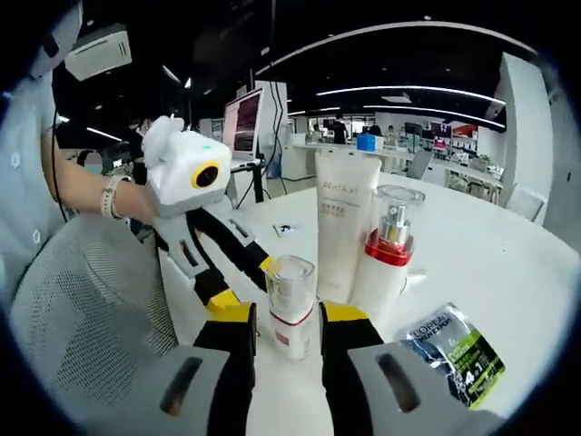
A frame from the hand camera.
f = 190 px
Please compare pixel 194,261 and pixel 395,196 and say which is nearer to the camera. Tell me briefly.
Pixel 395,196 is nearer the lens.
For this image, is the camera closer to pixel 193,227 or not, when compared with pixel 206,272? True or false?
false
I want to know how far pixel 266,367 is from the camera. A rough figure will do. Tell me briefly.
Depth: 151 mm.
From pixel 395,196, how far is pixel 206,272? A rough figure will do. Tell me briefly.
Roughly 154 mm in a straight line.
In terms of distance from the camera, by what margin does pixel 192,210 exceed pixel 153,193? A rough figure will do. Tell me briefly.
by 33 mm
